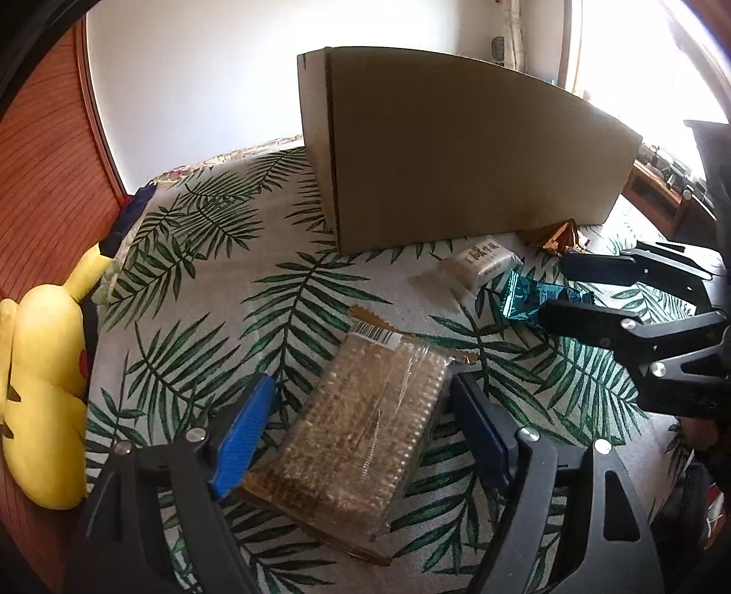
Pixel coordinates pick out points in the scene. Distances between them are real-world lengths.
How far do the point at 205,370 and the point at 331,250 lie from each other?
0.10 m

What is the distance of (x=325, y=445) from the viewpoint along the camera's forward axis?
8.5 centimetres

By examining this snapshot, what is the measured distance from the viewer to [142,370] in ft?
0.39

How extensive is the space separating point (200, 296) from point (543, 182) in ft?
0.81

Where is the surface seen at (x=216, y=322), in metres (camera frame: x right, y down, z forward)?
(-0.082, 0.010, 0.142)

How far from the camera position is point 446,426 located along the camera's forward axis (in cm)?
10.9

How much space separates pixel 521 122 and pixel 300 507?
0.681 ft

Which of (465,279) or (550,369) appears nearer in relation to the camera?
(550,369)

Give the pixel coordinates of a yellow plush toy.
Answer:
[41,402]

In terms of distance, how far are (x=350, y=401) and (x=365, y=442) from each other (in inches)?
0.63

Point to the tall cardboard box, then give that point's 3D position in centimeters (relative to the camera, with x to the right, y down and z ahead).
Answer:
(456, 164), at (5.1, -7.7, 13.6)

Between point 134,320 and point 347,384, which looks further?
point 134,320

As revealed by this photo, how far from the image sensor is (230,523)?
79 mm

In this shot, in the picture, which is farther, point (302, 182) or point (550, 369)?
point (302, 182)

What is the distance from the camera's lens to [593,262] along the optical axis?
0.13 m

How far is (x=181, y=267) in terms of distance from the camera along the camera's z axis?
6.74 inches

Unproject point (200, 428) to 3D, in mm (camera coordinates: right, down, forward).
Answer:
(-51, 39, 71)

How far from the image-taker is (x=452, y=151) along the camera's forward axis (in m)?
0.13

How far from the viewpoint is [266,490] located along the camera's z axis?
7.7 centimetres
